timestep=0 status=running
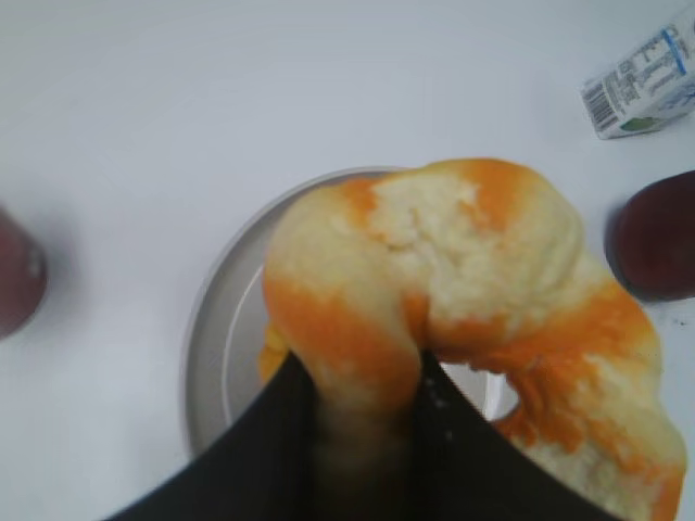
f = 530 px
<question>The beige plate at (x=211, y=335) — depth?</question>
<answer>Somewhere near 24.6 centimetres.</answer>
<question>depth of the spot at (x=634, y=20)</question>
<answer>Roughly 38.2 centimetres.</answer>
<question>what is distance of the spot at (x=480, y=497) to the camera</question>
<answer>Around 6.6 centimetres.</answer>
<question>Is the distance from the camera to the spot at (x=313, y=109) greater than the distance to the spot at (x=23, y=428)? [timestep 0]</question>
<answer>yep</answer>
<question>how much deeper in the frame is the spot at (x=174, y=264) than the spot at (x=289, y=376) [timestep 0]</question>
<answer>Close to 15.9 centimetres.</answer>
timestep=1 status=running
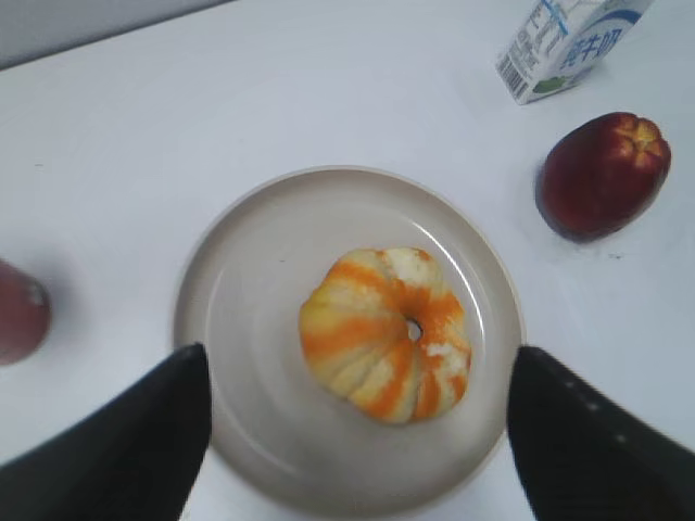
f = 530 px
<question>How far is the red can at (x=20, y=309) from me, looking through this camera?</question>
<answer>About 31.5 centimetres.</answer>
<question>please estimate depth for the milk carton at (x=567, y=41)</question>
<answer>About 38.2 centimetres from the camera.</answer>
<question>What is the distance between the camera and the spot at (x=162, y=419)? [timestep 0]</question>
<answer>I'd say 23.6 centimetres.</answer>
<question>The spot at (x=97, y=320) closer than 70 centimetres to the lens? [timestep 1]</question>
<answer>yep</answer>
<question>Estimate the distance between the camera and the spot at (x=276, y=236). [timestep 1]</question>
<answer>The depth is 37.8 centimetres.</answer>
